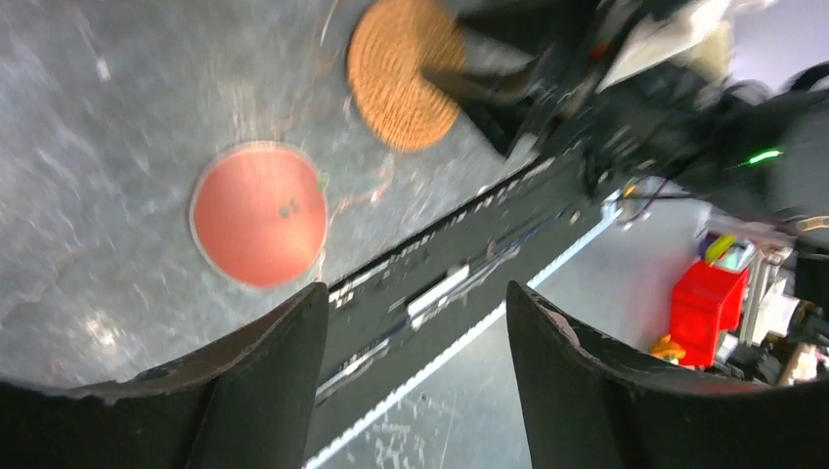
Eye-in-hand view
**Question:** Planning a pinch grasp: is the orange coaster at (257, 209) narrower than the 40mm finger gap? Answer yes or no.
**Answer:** No

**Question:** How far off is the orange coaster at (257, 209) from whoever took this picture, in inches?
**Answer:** 9.6in

